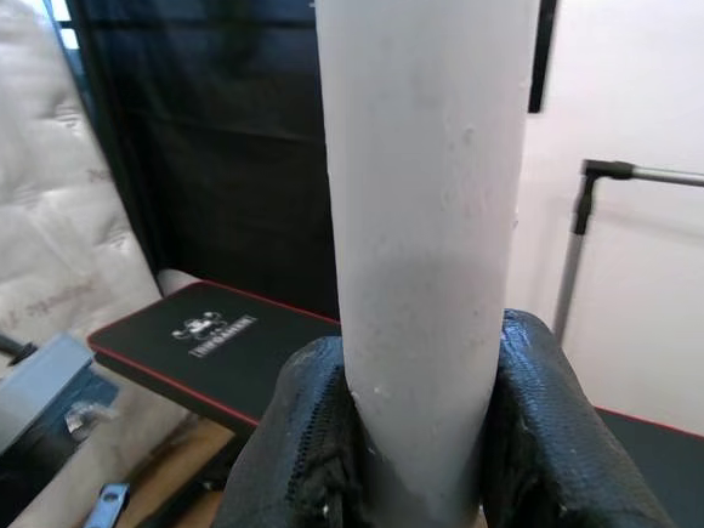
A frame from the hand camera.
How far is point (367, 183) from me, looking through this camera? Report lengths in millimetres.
61 mm
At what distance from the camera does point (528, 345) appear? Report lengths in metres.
0.077 m
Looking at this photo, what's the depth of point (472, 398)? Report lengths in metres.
0.068 m
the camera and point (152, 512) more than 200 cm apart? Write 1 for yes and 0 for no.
0
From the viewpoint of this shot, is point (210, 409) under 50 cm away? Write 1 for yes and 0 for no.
0
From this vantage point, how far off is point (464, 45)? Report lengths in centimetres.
5.6 cm
